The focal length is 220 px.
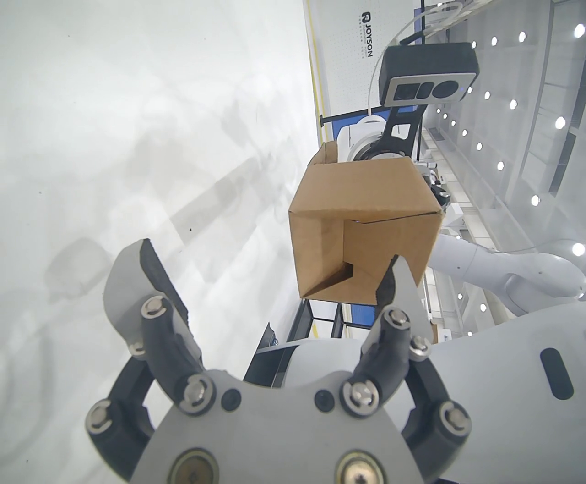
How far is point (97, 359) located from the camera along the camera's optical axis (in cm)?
13.6

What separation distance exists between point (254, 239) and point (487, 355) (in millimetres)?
400

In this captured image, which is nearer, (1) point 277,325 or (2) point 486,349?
(2) point 486,349

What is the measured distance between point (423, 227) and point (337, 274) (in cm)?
7.8

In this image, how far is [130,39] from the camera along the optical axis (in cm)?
14.4

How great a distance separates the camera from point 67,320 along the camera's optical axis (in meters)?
0.122

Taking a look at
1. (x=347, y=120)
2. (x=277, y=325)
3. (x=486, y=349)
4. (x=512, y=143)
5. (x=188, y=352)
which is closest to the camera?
(x=188, y=352)

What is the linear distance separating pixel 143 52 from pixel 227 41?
132 mm

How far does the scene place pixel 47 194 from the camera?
0.364ft

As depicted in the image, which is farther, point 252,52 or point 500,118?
point 500,118

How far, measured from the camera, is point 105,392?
0.462 ft

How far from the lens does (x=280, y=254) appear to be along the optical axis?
1.396 ft

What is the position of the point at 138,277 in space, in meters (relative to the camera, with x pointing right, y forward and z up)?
(-0.055, 0.083, -0.012)

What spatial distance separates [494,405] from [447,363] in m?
0.089

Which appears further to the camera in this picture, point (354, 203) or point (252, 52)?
point (252, 52)

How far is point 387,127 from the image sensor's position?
231 millimetres

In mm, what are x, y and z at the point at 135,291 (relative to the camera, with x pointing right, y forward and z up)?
(-54, 80, -17)

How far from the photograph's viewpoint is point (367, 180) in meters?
0.143

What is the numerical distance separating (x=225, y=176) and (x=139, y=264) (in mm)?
189

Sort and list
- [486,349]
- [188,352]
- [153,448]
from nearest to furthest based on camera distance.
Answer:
[153,448] < [188,352] < [486,349]

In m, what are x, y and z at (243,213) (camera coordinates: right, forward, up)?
(-0.049, 0.297, 0.044)

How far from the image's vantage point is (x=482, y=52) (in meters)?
4.298

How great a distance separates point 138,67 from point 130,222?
0.379ft
